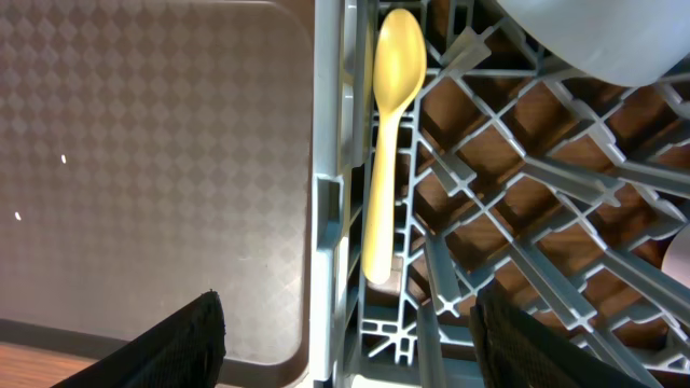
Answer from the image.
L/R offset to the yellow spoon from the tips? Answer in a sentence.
To be in line with the yellow spoon, the fingertips should slide 3.1 centimeters to the right.

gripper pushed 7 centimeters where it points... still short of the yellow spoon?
Yes.

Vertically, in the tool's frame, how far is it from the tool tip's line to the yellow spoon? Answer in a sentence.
In the wrist camera image, the vertical offset of the yellow spoon from the gripper's pointing line is 6.3 centimeters up.

